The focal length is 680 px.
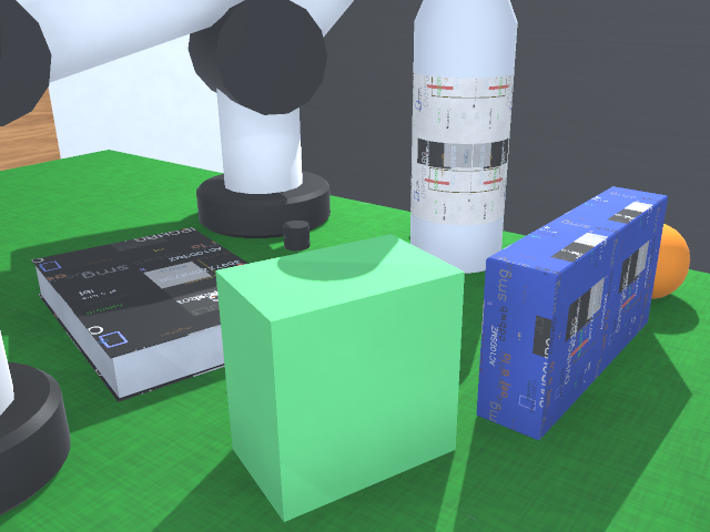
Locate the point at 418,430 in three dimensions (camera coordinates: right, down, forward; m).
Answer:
(0.029, 0.076, 0.313)

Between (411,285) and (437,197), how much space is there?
24.8 cm

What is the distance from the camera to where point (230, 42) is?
0.554 meters

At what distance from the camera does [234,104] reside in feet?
1.974

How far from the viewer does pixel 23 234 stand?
2.088 feet

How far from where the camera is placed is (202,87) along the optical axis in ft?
8.810

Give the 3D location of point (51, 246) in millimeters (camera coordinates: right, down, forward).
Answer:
(-261, -17, 606)

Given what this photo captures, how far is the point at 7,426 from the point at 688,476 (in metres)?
0.302

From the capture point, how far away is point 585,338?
354mm

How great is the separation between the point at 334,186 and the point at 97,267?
27.83 inches

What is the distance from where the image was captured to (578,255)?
0.324 m

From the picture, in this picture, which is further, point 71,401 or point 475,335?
point 475,335

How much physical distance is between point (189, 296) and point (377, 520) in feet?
0.677

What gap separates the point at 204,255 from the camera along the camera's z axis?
50.3 cm

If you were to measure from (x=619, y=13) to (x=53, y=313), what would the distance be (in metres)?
0.701

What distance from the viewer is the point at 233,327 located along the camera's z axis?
29.5 cm

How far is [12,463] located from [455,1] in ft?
1.256

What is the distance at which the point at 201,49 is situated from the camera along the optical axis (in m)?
0.597

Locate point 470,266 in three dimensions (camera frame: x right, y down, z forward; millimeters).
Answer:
(92, 0, 536)
